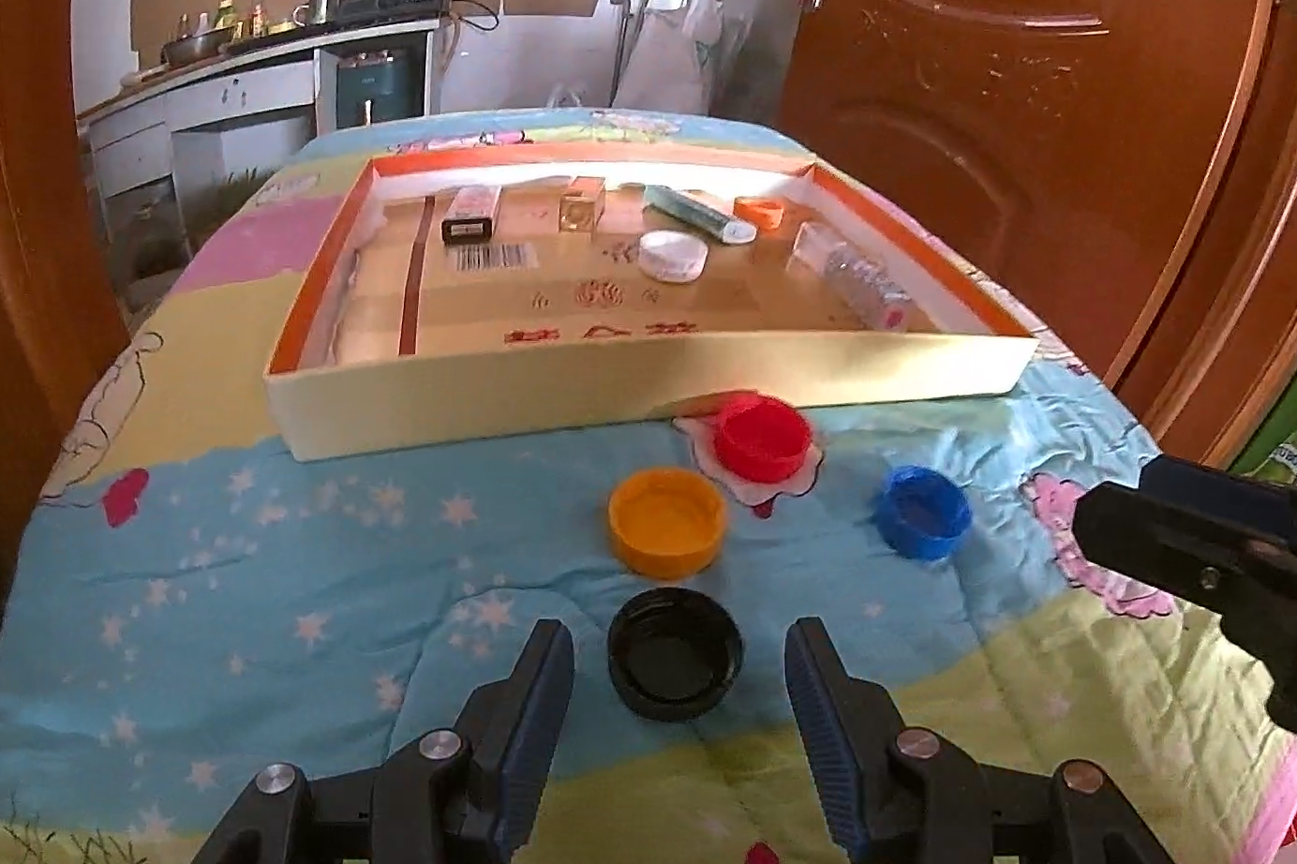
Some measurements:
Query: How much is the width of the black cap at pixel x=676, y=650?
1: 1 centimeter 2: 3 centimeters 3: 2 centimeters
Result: 2: 3 centimeters
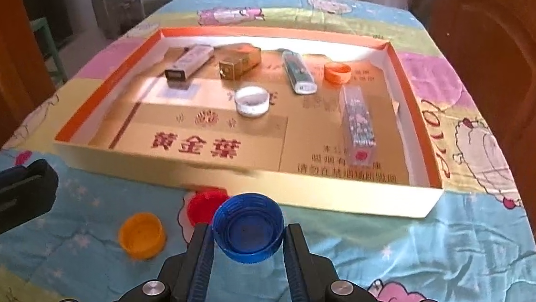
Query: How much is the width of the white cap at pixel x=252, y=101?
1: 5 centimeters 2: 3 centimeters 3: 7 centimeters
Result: 2: 3 centimeters
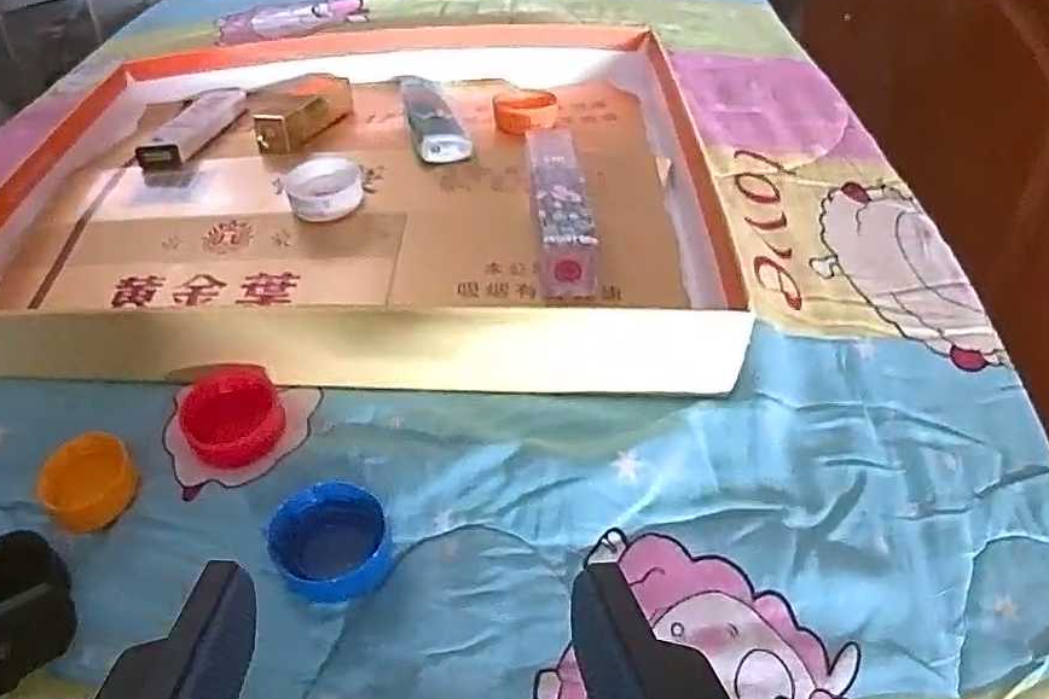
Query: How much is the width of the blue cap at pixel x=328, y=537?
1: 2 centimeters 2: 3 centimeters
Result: 2: 3 centimeters
